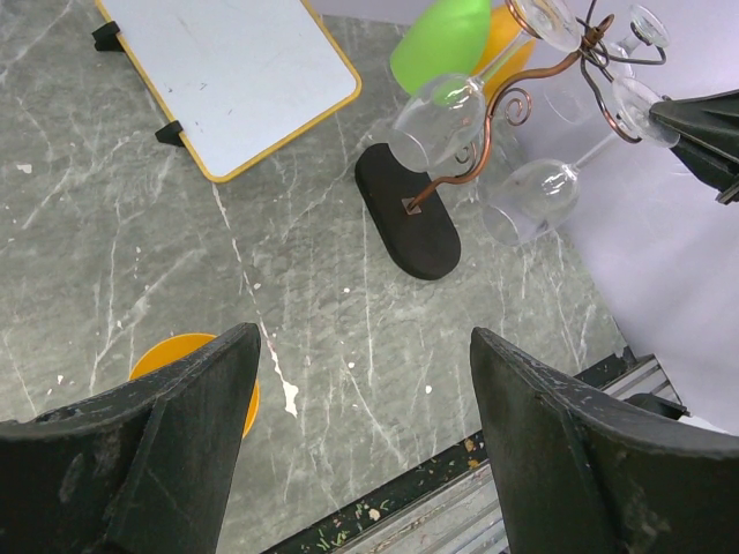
What distance is the spot at [271, 31] from the camera at? Answer in mm. Answer: 525 mm
Has the spot at [625, 256] got more than 350 mm of space between it and the camera? Answer: Yes
Would the spot at [297, 189] be more than 330 mm from the camera in this shot? Answer: Yes
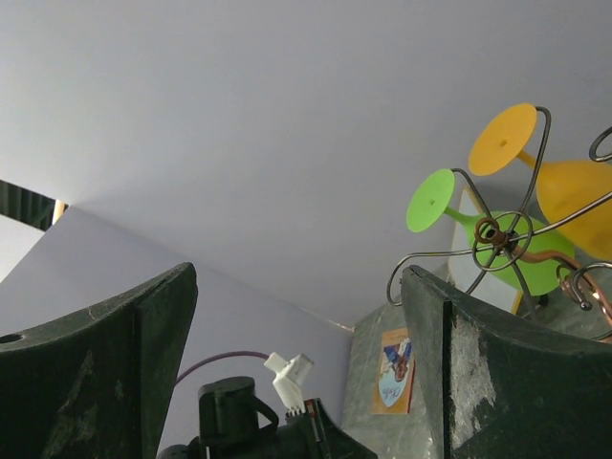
What distance is the spot at [388, 426] from the camera at? Answer in mm. Answer: 804 mm
Has the spot at [160, 257] got more than 2000 mm of space between it and the camera? Answer: No
Would the spot at [45, 207] be more than 2300 mm from the camera in this shot? Answer: Yes
